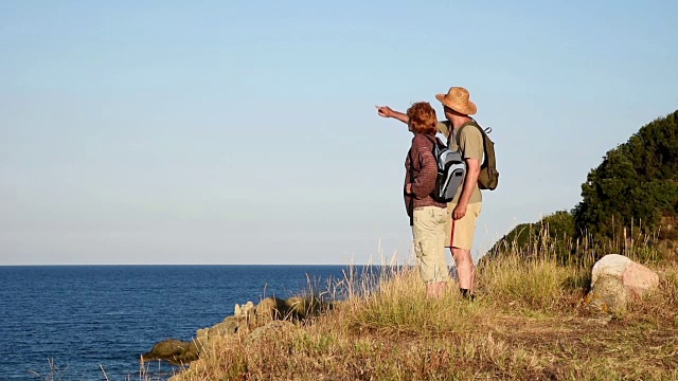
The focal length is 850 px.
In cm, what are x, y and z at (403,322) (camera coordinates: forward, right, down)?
(845, 64, 131)

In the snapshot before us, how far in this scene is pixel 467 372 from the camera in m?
6.45

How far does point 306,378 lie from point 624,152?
11.7 meters

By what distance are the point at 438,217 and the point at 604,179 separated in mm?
7892

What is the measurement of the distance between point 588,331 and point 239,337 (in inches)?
140

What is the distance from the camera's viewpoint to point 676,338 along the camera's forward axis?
7945 mm

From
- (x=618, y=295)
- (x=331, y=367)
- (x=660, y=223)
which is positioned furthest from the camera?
(x=660, y=223)

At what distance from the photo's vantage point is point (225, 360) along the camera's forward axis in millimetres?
7516

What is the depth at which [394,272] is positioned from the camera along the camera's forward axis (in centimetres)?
962

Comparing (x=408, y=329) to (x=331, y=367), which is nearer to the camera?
(x=331, y=367)

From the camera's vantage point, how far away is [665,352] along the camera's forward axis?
735 centimetres

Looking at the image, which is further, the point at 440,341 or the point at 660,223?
the point at 660,223

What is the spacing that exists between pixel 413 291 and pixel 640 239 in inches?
282

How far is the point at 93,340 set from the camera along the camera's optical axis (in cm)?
5528

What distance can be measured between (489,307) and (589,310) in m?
1.16

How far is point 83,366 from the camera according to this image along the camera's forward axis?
42406mm

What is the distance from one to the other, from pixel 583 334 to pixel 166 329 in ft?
181

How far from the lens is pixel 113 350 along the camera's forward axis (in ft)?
161

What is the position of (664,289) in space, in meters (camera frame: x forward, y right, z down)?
(10.09, 3.87, 1.18)

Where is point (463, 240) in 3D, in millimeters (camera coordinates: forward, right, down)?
(9500, 1392, 563)

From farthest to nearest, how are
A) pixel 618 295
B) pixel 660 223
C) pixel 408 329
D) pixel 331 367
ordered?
1. pixel 660 223
2. pixel 618 295
3. pixel 408 329
4. pixel 331 367

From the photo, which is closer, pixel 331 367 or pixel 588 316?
pixel 331 367

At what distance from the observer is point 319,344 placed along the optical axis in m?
7.42
